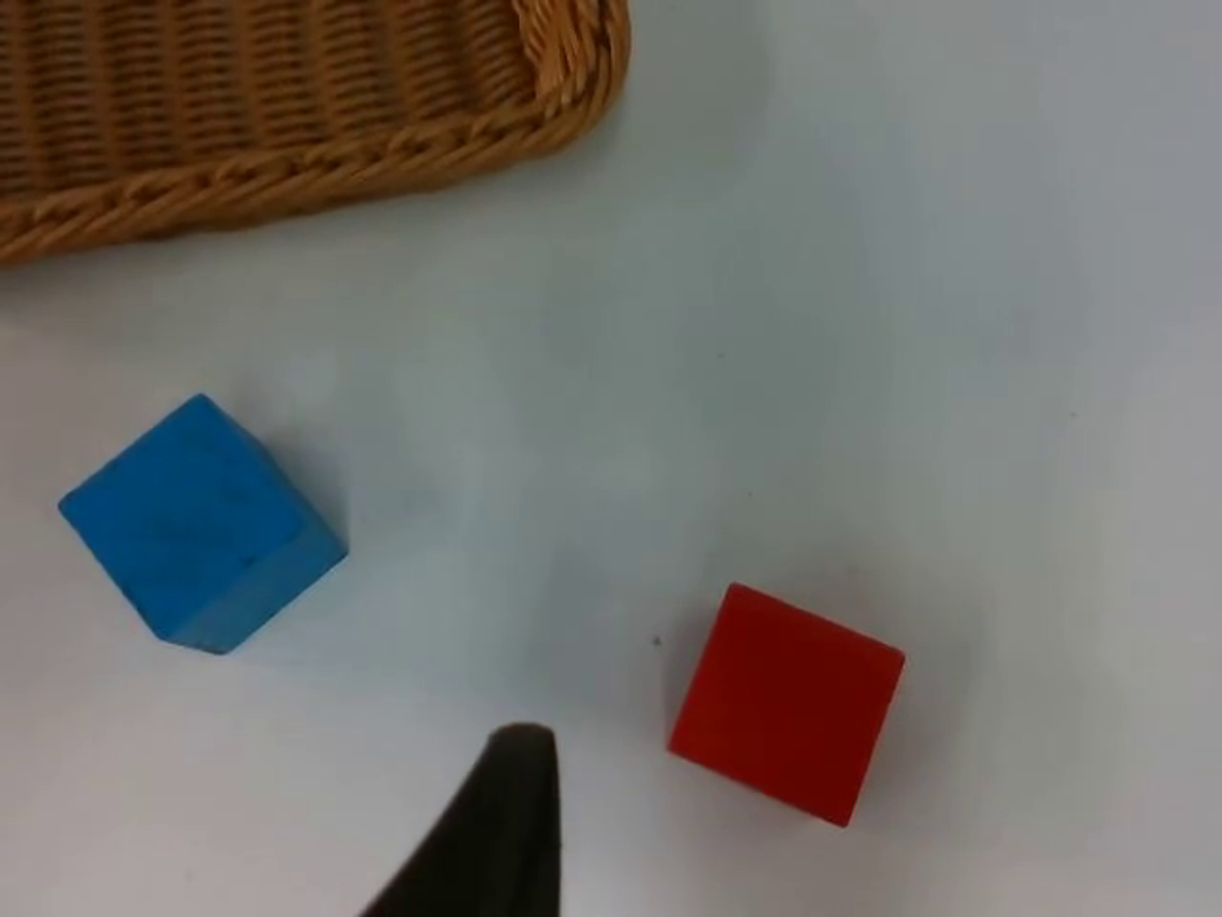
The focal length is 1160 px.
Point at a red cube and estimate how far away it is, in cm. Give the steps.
Pixel: (791, 692)
Endpoints: (699, 668), (874, 739)
Apparent size = √((874 − 699)² + (739 − 668)²) = 189 px
Actual size ≈ 4.6 cm
Distance = focal length × actual size / apparent size = 1160 × 4.6 / 189 = 28.2 cm
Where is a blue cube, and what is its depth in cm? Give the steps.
Pixel: (193, 520)
Endpoints: (130, 445), (271, 616)
Apparent size = √((271 − 130)² + (616 − 445)²) = 222 px
Actual size ≈ 6.4 cm
Distance = focal length × actual size / apparent size = 1160 × 6.4 / 222 = 33.4 cm
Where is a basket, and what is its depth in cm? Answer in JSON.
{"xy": [159, 115], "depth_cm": 38.2}
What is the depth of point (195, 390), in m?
0.37
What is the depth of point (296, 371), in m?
0.37
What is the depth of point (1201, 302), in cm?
36.6
